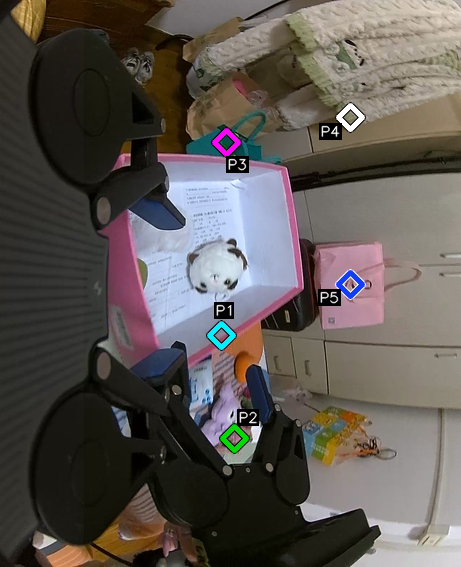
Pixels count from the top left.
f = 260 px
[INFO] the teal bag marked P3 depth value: 37.2 inches
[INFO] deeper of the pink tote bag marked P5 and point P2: the pink tote bag marked P5
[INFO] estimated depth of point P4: 31.1 inches
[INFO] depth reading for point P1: 12.1 inches
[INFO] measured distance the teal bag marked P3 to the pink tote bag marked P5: 29.1 inches
